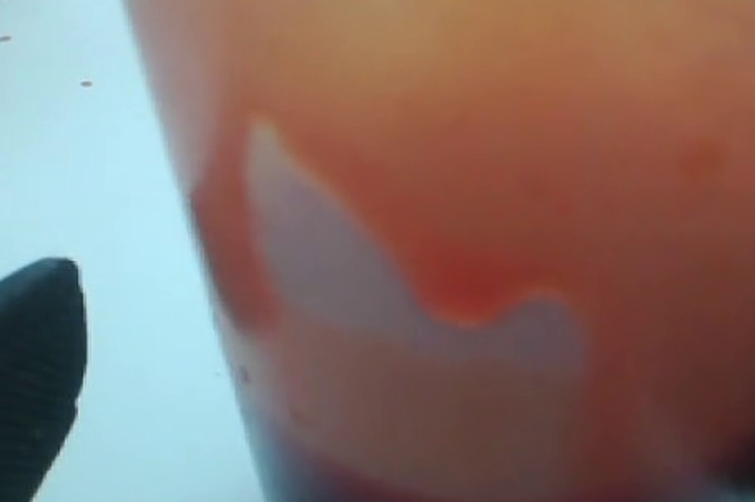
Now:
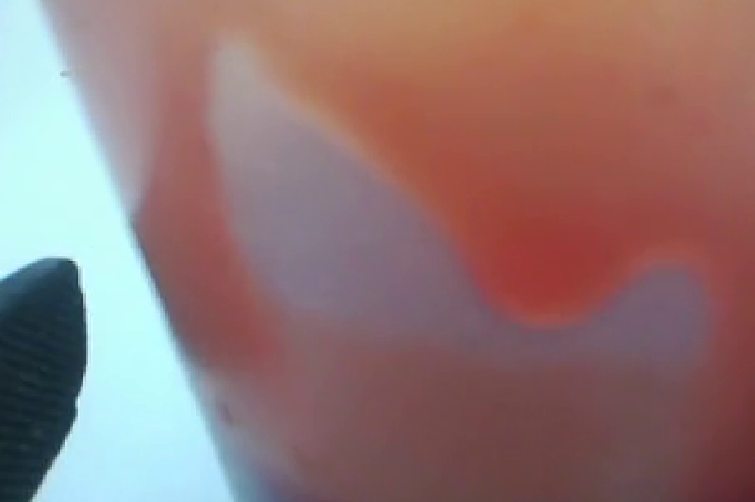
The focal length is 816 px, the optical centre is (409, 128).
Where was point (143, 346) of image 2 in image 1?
[148, 346]
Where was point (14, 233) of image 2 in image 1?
[32, 237]
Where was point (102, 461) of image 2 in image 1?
[108, 448]
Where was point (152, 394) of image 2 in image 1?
[155, 390]
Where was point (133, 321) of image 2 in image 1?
[140, 323]
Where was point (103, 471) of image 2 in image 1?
[110, 457]
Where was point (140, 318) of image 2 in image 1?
[146, 320]
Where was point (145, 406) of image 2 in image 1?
[148, 401]
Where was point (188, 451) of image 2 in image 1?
[186, 442]
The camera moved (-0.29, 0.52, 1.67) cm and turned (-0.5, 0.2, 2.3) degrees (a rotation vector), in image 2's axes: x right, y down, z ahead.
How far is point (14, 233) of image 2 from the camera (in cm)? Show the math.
Match in image 1: (32, 237)
Lens distortion: small
With the camera's turn undone = (32, 237) rotated by (0.5, -0.2, -2.3) degrees = (34, 245)
Shift in x = 34 - 14 = 20 px
Pixels from centre = 34 - 409 = -375 px
Depth = (focal length × move right - pixels from centre × move ahead) / shift = (816 × (-0.29) - (-375) × 1.67) / 20 = (-236.64 - (-626.25)) / 20 = 389.61 / 20 = 19.5 cm
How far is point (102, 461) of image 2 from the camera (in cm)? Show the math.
Match in image 1: (108, 448)
Lens distortion: small
With the camera's turn undone = (108, 448) rotated by (0.5, -0.2, -2.3) degrees = (119, 452)
Shift in x = 119 - 102 = 17 px
Pixels from centre = 119 - 409 = -290 px
Depth = (focal length × move right - pixels from centre × move ahead) / shift = (816 × (-0.29) - (-290) × 1.67) / 17 = (-236.64 - (-484.3)) / 17 = 247.66 / 17 = 14.6 cm
